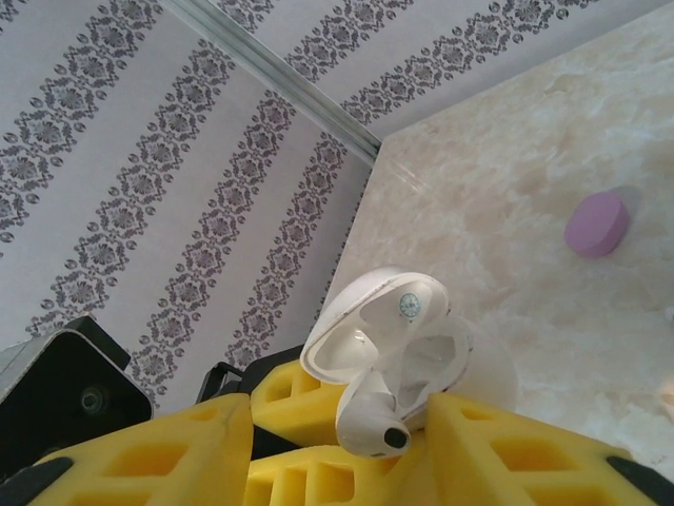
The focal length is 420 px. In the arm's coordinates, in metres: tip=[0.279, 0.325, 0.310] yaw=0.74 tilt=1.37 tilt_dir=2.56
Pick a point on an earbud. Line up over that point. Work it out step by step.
Earbud: at (371, 420)
Spot straight below the gripper: (343, 415)
Error right in the image ≈ 0.008 m
Error up in the image ≈ -0.003 m
Image right, in the arm's axes = (cos(yaw), sin(yaw)) = (cos(0.74), sin(0.74)) = (0.738, 0.674)
Image up, in the arm's axes = (-sin(yaw), cos(yaw)) = (-0.674, 0.738)
Move = error right × image right + error up × image up = 0.008 × (0.738, 0.674) + (-0.003) × (-0.674, 0.738) = (0.008, 0.003) m
Target = tip + move = (0.279, 0.325) + (0.008, 0.003) = (0.287, 0.328) m
Length of the move = √(0.008² + 0.003²) = 0.009 m
Lined up before the move (within 0.02 m)? 0.009 < 0.02, so yes
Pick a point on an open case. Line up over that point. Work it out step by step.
Open case: at (405, 337)
Spot straight below the gripper: (343, 415)
Error right in the image ≈ 0.011 m
Error up in the image ≈ 0.021 m
Image right, in the arm's axes = (cos(yaw), sin(yaw)) = (cos(0.74), sin(0.74)) = (0.738, 0.674)
Image up, in the arm's axes = (-sin(yaw), cos(yaw)) = (-0.674, 0.738)
Move = error right × image right + error up × image up = 0.011 × (0.738, 0.674) + 0.021 × (-0.674, 0.738) = (-0.006, 0.023) m
Target = tip + move = (0.279, 0.325) + (-0.006, 0.023) = (0.273, 0.348) m
Length of the move = √((-0.006)² + 0.023²) = 0.024 m
Lined up before the move (within 0.02 m)? 0.024 ≥ 0.02, so no
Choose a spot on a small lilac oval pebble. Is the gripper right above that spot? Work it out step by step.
Small lilac oval pebble: at (597, 224)
Spot straight below the gripper: (343, 415)
Error right in the image ≈ 0.041 m
Error up in the image ≈ 0.239 m
Image right, in the arm's axes = (cos(yaw), sin(yaw)) = (cos(0.74), sin(0.74)) = (0.738, 0.674)
Image up, in the arm's axes = (-sin(yaw), cos(yaw)) = (-0.674, 0.738)
Move = error right × image right + error up × image up = 0.041 × (0.738, 0.674) + 0.239 × (-0.674, 0.738) = (-0.131, 0.204) m
Target = tip + move = (0.279, 0.325) + (-0.131, 0.204) = (0.148, 0.529) m
Length of the move = √((-0.131)² + 0.204²) = 0.242 m
Lined up (within 0.02 m)? 0.242 ≥ 0.02, so no
